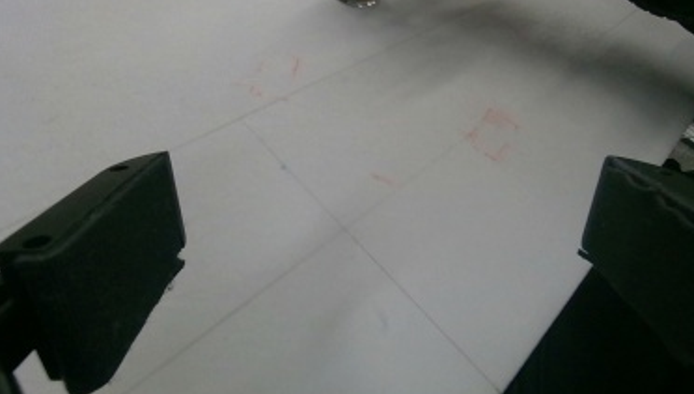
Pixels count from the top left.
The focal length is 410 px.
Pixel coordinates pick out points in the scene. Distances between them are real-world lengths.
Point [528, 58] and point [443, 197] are 18.0 centimetres apart.
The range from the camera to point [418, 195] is 23.7 centimetres.
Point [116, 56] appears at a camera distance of 24.9 centimetres.
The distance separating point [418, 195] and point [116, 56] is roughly 20.0 centimetres.
